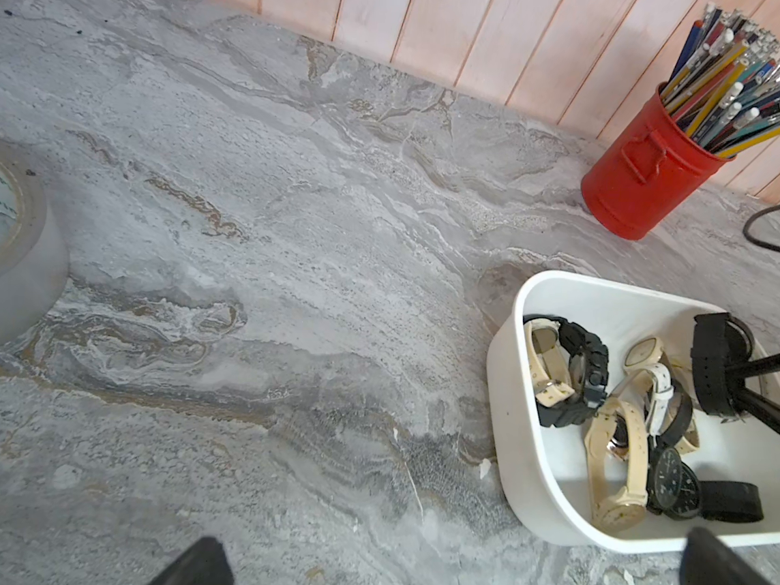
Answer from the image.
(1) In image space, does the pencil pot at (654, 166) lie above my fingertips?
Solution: Yes.
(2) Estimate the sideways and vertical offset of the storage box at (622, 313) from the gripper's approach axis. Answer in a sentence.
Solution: It's 12.9 cm right and 8.4 cm down in the gripper's frame.
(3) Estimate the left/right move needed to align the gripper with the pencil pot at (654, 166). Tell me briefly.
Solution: Around 18.0 cm right.
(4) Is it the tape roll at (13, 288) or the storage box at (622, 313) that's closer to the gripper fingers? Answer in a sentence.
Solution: The tape roll is the nearer one.
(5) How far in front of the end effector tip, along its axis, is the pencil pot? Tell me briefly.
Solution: Close to 35.4 cm.
